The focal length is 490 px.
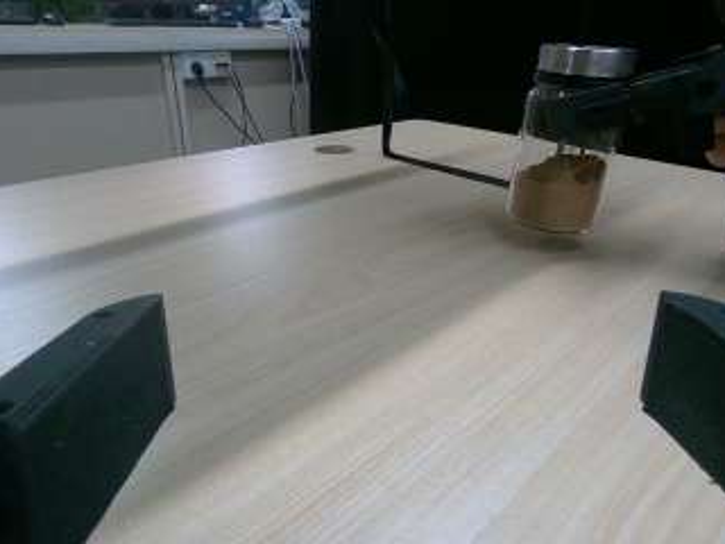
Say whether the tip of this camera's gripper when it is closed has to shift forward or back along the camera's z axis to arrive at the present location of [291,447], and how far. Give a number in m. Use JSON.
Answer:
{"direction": "forward", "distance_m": 0.063}

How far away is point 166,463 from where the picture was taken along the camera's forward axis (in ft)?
0.56

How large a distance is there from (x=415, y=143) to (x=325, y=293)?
39.3cm

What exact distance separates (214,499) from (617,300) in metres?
0.23

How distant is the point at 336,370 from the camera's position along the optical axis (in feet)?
0.71

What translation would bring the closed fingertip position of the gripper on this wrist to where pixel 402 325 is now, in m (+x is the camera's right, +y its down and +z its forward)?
(0.010, 0.019, 0.136)

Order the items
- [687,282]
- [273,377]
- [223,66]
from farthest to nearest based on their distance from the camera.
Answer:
[223,66] → [687,282] → [273,377]

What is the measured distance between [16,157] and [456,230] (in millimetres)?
1481

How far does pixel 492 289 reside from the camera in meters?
0.29

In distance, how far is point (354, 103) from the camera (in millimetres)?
1591

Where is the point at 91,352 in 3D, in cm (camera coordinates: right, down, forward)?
(-3.5, 1.0, 6.4)

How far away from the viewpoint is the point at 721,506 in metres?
0.16

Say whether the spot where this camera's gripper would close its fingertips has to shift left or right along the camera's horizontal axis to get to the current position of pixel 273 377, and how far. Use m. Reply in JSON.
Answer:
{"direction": "left", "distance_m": 0.049}

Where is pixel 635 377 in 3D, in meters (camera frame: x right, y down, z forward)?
(0.120, 0.046, 0.214)

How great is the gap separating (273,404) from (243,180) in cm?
31.9

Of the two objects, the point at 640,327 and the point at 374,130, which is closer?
the point at 640,327

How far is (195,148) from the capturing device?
1695 mm

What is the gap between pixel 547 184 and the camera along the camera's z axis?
307 mm

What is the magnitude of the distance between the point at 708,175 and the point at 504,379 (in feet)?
1.51

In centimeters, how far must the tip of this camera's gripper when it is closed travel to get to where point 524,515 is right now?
8.9

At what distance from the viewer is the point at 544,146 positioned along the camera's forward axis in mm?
301

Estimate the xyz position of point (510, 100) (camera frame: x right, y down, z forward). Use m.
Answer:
(0.367, -0.423, 1.210)

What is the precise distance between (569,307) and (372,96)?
56.48 inches

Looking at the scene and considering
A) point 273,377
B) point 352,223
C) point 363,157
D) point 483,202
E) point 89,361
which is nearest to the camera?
point 89,361

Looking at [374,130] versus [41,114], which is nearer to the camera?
[374,130]

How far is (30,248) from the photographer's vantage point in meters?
0.33
